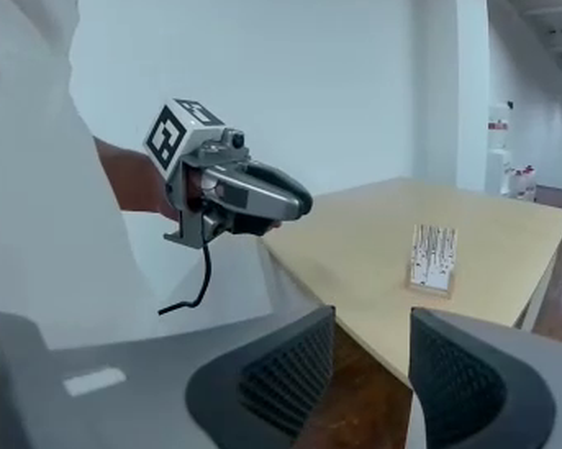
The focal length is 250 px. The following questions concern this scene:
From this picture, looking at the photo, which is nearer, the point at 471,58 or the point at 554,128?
the point at 471,58

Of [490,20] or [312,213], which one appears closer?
[312,213]

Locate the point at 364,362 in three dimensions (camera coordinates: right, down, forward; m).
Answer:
(0.352, 0.672, 1.081)

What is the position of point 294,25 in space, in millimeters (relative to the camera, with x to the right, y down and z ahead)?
(-4, -863, 912)

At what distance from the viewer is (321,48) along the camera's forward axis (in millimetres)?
988

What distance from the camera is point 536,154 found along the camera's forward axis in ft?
7.999

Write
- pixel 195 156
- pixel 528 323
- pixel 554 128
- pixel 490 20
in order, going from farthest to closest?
pixel 554 128
pixel 490 20
pixel 528 323
pixel 195 156

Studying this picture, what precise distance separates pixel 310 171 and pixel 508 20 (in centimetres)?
314.9

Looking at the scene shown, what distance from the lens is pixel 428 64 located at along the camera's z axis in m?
1.201

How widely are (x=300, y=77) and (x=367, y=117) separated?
0.433 meters

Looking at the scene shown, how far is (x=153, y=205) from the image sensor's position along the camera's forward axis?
1.060ft

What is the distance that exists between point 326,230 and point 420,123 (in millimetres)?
1141

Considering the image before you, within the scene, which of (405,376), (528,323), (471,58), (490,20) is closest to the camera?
(405,376)

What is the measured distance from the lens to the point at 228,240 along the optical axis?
1107 millimetres

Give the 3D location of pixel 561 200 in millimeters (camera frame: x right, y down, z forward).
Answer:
(4064, -207, 2132)

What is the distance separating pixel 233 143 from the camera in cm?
29.8

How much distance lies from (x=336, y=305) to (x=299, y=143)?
2.705ft

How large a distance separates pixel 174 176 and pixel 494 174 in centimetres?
230.9

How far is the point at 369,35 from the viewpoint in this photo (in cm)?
103.3

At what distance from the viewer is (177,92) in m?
0.876

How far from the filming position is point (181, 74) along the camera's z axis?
858 millimetres

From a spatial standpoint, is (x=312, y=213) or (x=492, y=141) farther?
(x=492, y=141)

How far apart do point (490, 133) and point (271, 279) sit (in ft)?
6.791
